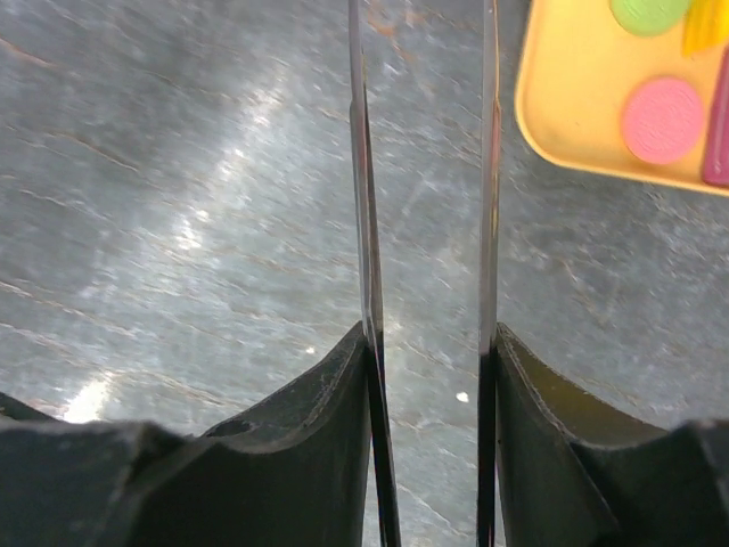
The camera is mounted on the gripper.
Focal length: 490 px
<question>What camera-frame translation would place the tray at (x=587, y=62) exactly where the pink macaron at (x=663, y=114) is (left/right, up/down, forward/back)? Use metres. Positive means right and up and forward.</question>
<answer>0.043, -0.026, 0.004</answer>
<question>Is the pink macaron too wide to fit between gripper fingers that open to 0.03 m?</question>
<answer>Yes</answer>
